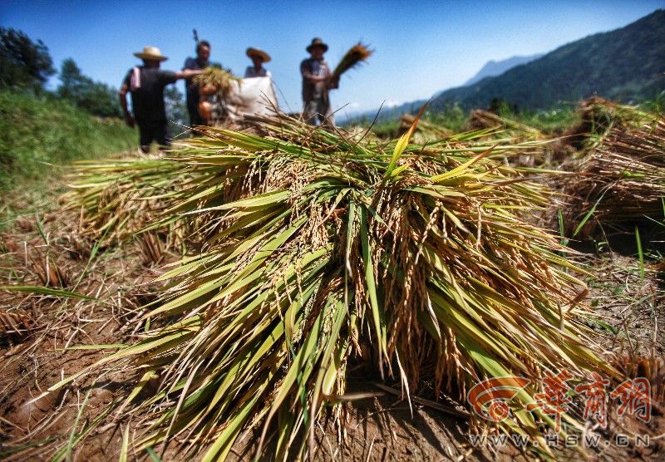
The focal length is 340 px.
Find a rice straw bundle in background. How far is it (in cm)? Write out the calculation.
Location: (215, 81)
Edges: (194, 78), (238, 81)
Size in pixels = √((238 - 194)² + (81 - 78)²) = 44 px
Physical size ≈ 59.7 cm
Depth = focal length · physical size / size in pixels = 340 · 59.7 / 44 = 461.3 cm
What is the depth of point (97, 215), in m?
3.05
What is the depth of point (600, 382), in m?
1.80
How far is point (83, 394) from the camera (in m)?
2.01
